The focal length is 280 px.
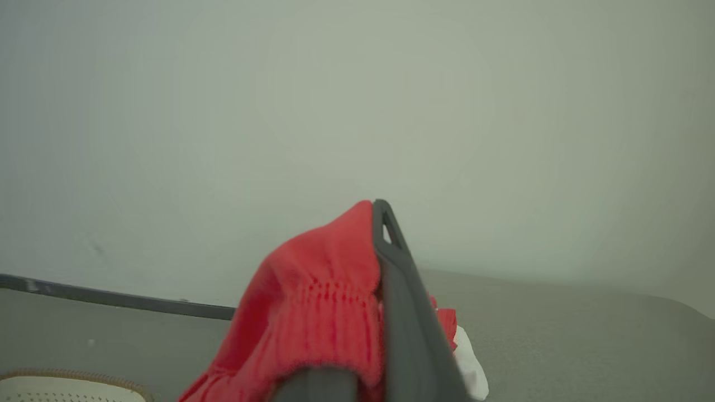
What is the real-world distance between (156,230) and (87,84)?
0.301 m

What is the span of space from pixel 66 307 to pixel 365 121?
835 millimetres

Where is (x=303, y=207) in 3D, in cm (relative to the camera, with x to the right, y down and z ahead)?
(-10.9, 1.6, 57.6)

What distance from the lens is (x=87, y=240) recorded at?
591 mm

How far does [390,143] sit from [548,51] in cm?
31.0

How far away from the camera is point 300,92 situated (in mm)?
477

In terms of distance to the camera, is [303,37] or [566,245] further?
[566,245]

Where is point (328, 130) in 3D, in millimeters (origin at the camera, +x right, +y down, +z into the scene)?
(-50, -129, 507)

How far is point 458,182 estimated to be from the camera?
0.557 metres

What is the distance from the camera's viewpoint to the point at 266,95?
0.477 meters

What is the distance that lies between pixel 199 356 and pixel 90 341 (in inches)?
9.48

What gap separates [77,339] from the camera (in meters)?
0.573

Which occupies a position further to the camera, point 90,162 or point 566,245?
point 566,245

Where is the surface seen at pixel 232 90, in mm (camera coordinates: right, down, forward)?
(-213, -191, 473)

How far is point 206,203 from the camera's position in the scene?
1.852 feet

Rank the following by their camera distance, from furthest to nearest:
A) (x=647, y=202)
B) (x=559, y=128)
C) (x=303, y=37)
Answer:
1. (x=647, y=202)
2. (x=559, y=128)
3. (x=303, y=37)

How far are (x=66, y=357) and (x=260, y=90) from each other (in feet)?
2.251

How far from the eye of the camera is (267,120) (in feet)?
1.629

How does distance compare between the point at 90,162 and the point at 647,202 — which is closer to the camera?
the point at 90,162

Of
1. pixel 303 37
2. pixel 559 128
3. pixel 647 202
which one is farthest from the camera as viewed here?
pixel 647 202

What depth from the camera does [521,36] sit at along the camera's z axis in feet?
1.458

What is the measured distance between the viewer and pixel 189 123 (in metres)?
0.494

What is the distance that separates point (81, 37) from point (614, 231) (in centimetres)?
114.3
